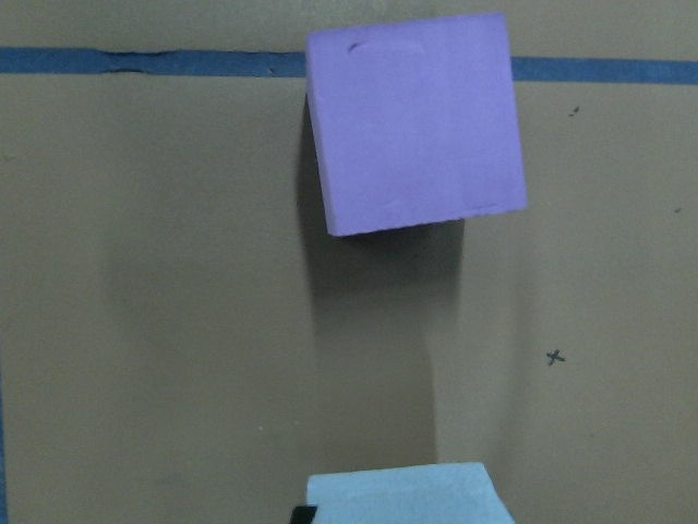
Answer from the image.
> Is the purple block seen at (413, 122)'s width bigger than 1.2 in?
Yes
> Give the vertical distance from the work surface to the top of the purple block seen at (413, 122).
2.4 in
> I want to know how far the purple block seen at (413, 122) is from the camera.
5.9 in
